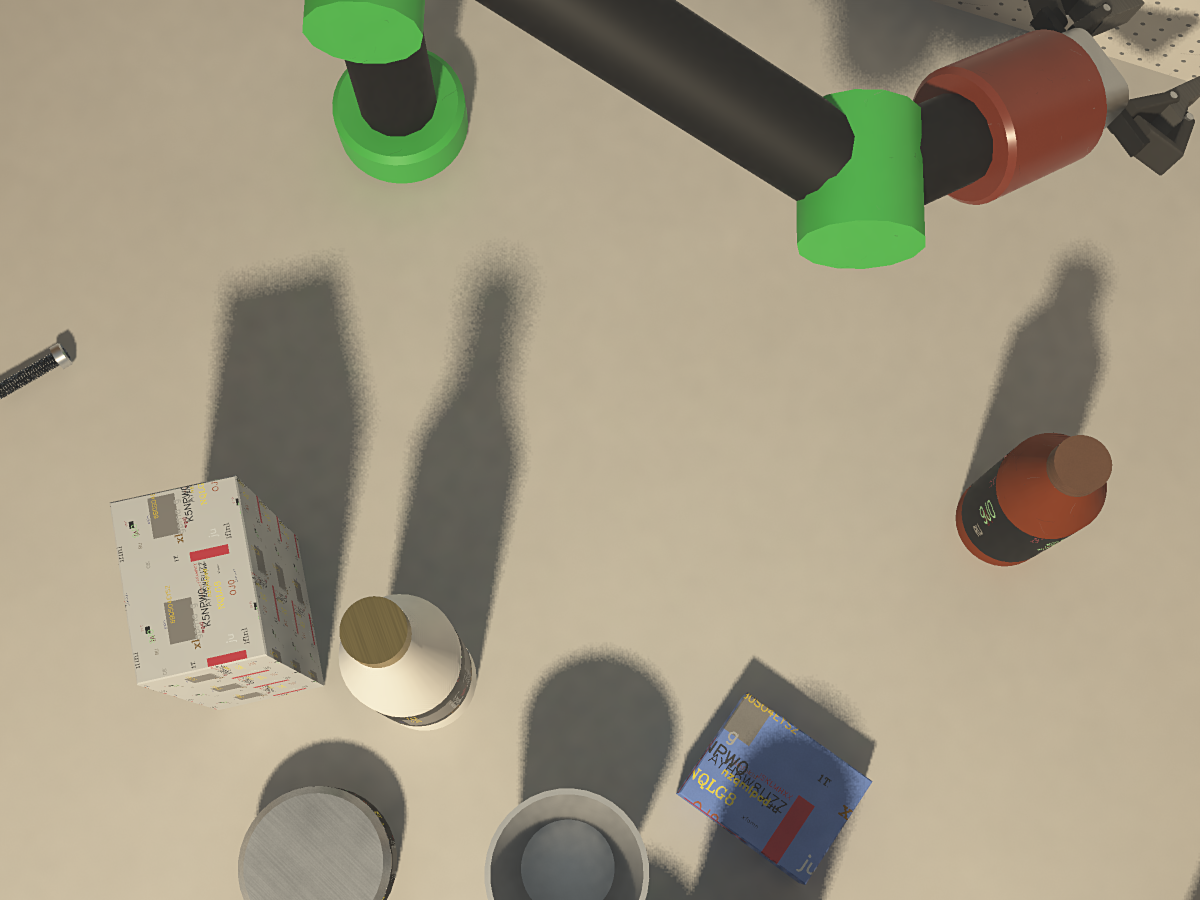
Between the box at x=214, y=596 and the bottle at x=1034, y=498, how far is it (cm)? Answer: 42.7 cm.
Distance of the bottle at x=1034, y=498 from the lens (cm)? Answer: 77.7 cm.
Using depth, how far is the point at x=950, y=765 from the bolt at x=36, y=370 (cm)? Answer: 60.2 cm.
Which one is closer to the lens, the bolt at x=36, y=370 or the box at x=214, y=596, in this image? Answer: The box.
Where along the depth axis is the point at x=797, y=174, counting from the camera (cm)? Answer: 70.9 cm.
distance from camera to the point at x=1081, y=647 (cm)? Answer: 87.7 cm.
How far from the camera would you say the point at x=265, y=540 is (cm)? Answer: 77.0 cm.
